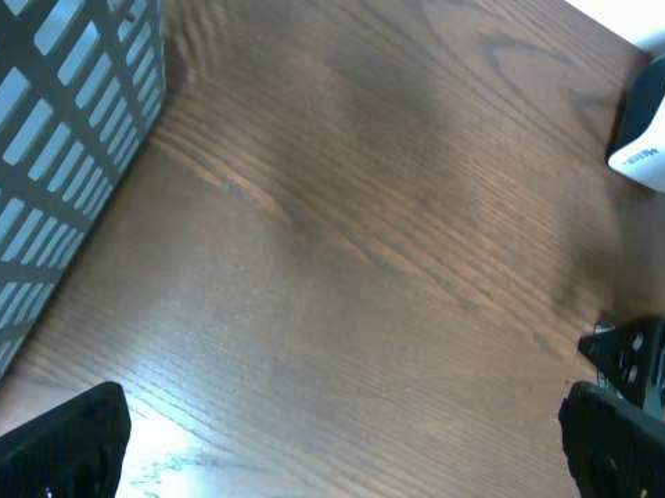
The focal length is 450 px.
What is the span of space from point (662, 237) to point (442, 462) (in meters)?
0.321

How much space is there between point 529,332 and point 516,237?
8.8 centimetres

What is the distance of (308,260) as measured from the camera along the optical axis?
0.375 meters

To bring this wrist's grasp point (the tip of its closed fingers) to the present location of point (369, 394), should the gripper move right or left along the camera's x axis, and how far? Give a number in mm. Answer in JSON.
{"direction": "right", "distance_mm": 29}

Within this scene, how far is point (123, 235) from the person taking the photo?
350 mm

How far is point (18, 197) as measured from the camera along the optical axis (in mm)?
184

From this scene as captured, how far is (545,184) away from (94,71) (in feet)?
1.274

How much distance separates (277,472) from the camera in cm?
34.7

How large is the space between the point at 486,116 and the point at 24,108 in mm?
381

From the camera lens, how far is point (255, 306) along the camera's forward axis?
1.186 feet

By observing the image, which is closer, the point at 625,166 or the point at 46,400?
the point at 46,400

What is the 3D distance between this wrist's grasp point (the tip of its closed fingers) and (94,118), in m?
0.198

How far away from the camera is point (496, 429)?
38.6cm

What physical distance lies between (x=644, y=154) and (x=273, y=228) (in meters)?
0.352

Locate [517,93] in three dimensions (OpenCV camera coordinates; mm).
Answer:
(183, -154, 440)

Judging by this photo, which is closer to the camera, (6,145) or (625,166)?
(6,145)

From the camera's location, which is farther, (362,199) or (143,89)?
(362,199)

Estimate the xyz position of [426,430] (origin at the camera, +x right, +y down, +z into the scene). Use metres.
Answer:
(0.078, 0.153, 0.374)

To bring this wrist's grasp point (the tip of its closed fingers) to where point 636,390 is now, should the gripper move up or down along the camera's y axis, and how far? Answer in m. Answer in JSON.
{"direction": "down", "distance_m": 0.058}

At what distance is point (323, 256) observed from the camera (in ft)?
1.241

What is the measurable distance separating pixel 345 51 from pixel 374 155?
0.101 meters

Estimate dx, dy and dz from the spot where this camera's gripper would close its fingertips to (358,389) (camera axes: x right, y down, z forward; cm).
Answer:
(2.0, 8.1, 27.3)

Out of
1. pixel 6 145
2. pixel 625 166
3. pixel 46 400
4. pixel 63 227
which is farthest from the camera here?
pixel 625 166

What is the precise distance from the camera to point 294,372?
36.0 centimetres

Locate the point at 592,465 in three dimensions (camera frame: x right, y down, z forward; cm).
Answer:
(4.7, 4.0, 8.0)

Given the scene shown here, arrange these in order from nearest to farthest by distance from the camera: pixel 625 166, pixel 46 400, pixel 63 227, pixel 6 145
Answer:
1. pixel 6 145
2. pixel 63 227
3. pixel 46 400
4. pixel 625 166

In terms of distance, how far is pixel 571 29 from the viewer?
1.521 feet
